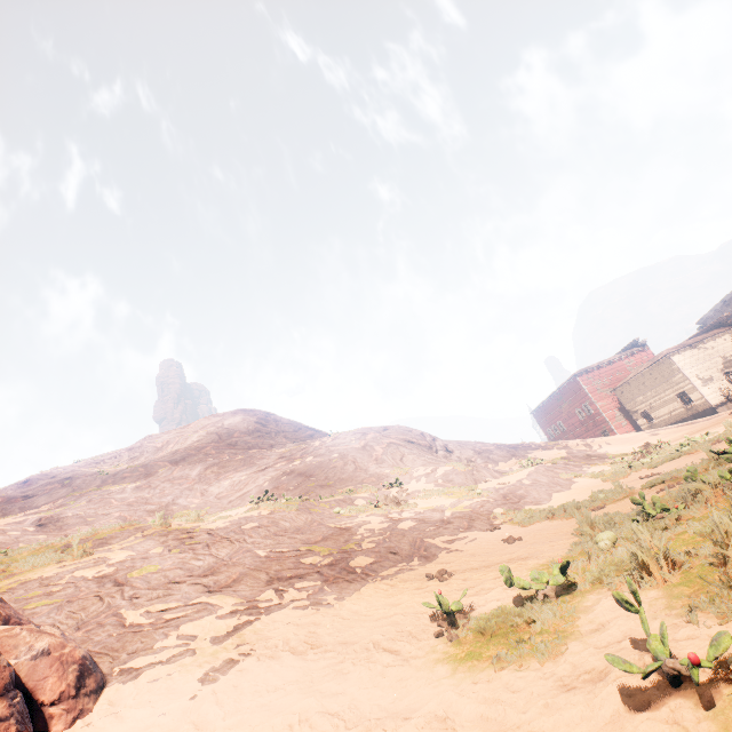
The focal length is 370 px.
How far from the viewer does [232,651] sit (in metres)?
5.00

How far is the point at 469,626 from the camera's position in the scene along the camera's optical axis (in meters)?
4.14

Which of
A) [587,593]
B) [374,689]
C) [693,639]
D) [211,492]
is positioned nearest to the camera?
[693,639]

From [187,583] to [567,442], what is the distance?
37.3 m

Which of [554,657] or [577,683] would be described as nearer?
[577,683]

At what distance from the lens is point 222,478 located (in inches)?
921

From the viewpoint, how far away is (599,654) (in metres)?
2.67

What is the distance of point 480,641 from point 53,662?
4.71 m

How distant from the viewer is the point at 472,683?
119 inches

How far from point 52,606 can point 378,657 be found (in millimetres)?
5900

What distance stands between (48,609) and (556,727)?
7.79 meters

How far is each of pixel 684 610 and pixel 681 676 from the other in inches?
35.4

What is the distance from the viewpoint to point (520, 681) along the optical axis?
9.08ft

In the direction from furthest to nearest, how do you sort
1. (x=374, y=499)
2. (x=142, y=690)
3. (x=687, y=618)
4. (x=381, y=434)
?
(x=381, y=434) → (x=374, y=499) → (x=142, y=690) → (x=687, y=618)

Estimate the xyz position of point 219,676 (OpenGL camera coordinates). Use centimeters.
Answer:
(-176, -372, -439)

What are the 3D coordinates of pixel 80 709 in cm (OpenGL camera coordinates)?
(-308, -370, -395)

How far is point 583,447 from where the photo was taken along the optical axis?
3281cm

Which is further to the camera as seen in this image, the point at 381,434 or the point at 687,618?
the point at 381,434

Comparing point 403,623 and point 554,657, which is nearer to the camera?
point 554,657

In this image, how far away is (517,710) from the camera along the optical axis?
245 centimetres

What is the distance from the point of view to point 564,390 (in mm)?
53531

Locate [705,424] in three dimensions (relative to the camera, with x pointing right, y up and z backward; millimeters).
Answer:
(24177, -4199, -26094)

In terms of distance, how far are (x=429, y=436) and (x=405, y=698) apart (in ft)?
102
